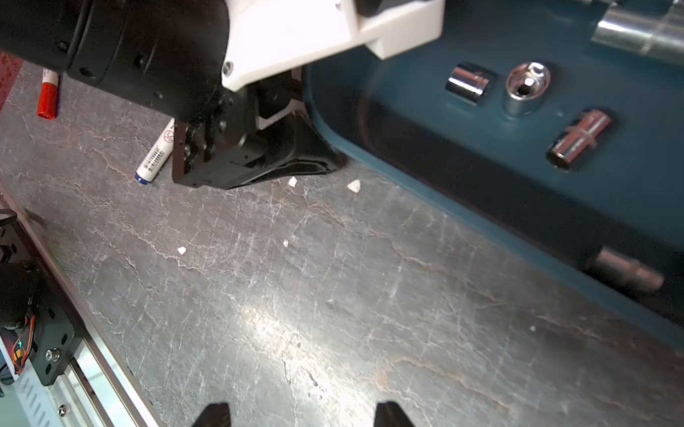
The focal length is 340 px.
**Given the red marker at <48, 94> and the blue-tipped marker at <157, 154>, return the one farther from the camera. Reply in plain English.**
Of the red marker at <48, 94> and the blue-tipped marker at <157, 154>, the one farther from the camera is the red marker.

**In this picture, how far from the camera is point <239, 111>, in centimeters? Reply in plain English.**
Relative to the camera, point <239, 111> sits at a depth of 15.3 centimeters.

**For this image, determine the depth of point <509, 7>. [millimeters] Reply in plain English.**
Relative to the camera, point <509, 7> sits at a depth of 229 millimeters.

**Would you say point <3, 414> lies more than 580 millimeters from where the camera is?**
nope

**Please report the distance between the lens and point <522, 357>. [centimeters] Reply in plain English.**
The depth of point <522, 357> is 19.3 centimeters.

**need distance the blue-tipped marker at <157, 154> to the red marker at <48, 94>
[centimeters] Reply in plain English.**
Taking depth into account, the blue-tipped marker at <157, 154> and the red marker at <48, 94> are 22.2 centimeters apart.

